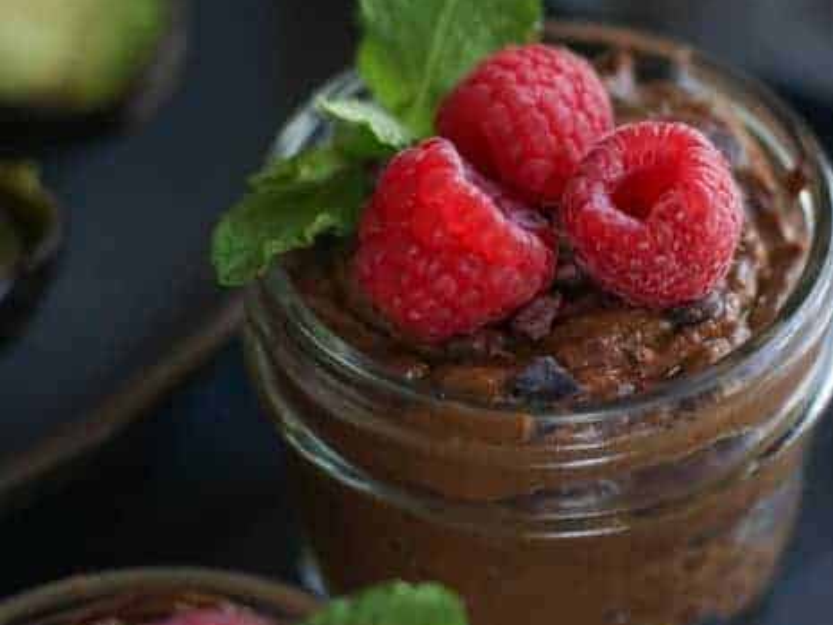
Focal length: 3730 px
the raspberry cluster seen at x=532, y=174 longest dimension = 4.2 cm
measured depth of the mason jar rim seen at x=688, y=385 = 41.3 cm
the mason jar rim seen at x=688, y=385 / the raspberry cluster seen at x=532, y=174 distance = 3.0 cm
